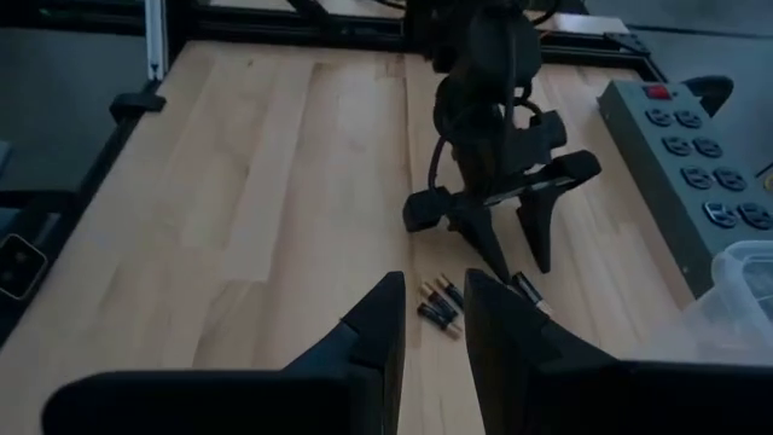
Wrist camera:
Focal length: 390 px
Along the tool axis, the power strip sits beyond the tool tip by 12 in.
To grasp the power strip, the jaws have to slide right.
